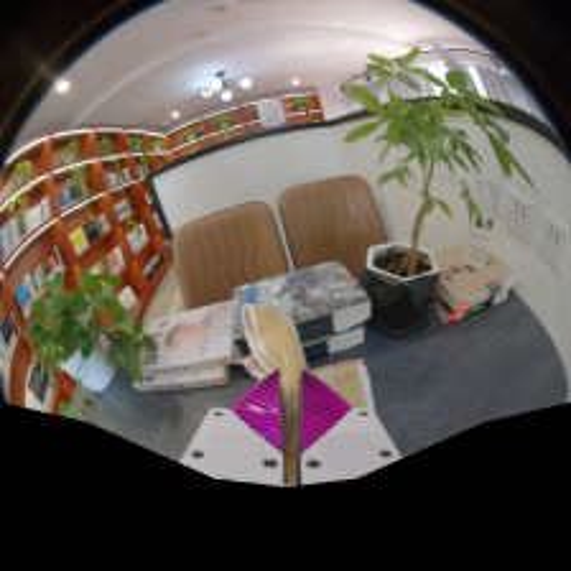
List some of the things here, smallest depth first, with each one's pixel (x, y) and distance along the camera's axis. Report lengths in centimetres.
thick gray book: [322, 302], 32.8 cm
white book: [200, 375], 33.3 cm
white book: [202, 337], 37.4 cm
brown leather chair: [217, 253], 78.6 cm
brown leather chair: [327, 220], 87.2 cm
green leafy plant: [136, 141], 217.2 cm
green leafy plant: [302, 105], 336.4 cm
green leafy plant: [225, 126], 340.7 cm

